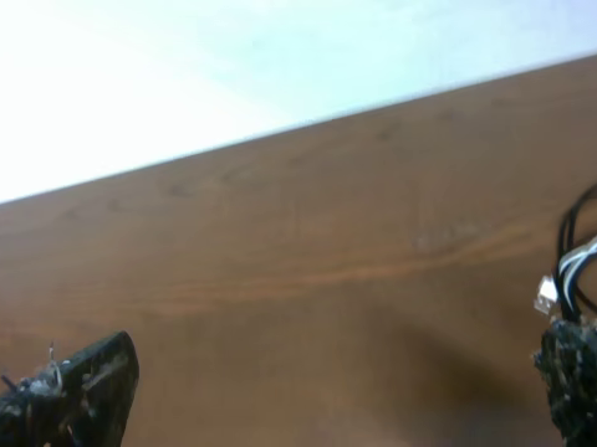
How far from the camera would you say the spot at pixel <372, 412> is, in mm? around 295 millimetres
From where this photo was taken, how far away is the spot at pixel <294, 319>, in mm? around 382 millimetres
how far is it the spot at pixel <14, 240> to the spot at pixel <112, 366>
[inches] around 28.4 inches
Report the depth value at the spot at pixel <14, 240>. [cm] around 67.7 centimetres
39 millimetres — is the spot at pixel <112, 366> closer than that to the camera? nope
